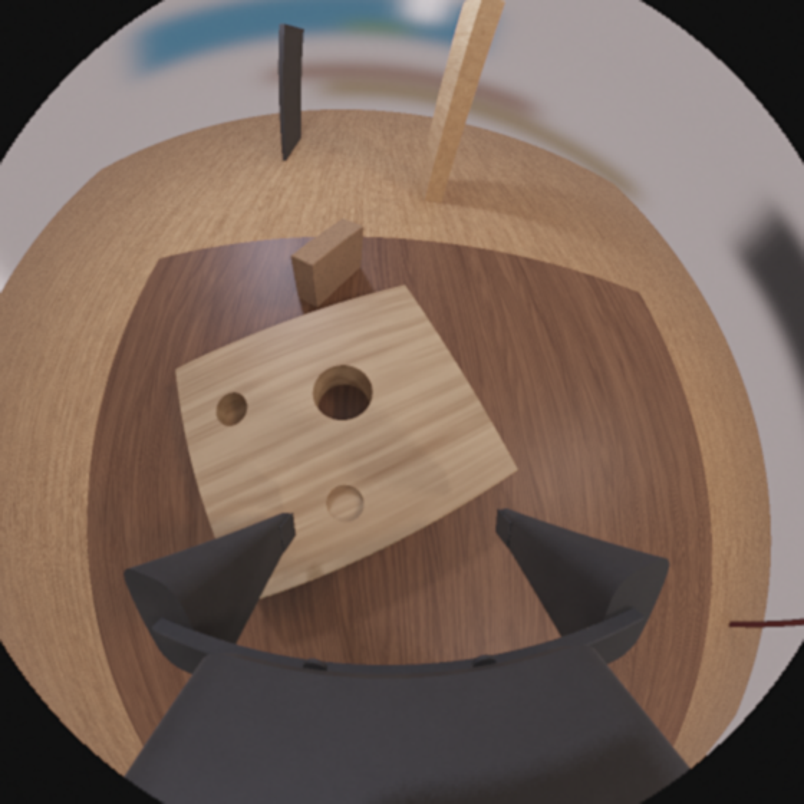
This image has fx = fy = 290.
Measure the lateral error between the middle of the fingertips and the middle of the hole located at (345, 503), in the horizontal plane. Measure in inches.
1.1

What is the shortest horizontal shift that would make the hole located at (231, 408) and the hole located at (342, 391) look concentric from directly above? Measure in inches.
3.0

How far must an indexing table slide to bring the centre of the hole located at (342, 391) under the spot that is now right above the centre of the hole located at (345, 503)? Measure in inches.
2.8

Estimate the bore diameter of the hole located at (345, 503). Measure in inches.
0.9

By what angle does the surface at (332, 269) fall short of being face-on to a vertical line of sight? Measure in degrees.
90

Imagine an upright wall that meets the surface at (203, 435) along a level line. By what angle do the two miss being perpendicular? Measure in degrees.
0

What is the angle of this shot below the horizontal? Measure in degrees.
66

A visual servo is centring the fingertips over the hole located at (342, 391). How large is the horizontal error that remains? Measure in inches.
3.5

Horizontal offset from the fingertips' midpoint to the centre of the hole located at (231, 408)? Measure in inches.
4.9

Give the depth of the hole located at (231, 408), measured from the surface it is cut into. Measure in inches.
0.7

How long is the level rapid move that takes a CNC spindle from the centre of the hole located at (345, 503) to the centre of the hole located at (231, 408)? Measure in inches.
3.8

